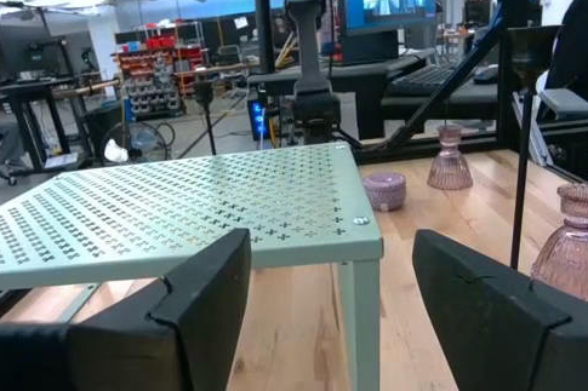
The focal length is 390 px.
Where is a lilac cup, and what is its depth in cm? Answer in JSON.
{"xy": [383, 191], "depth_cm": 52.1}
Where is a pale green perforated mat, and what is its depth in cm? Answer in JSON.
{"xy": [175, 217], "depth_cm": 22.7}
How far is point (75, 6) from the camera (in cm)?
356.3
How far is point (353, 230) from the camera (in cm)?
18.5
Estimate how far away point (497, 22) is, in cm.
58.5
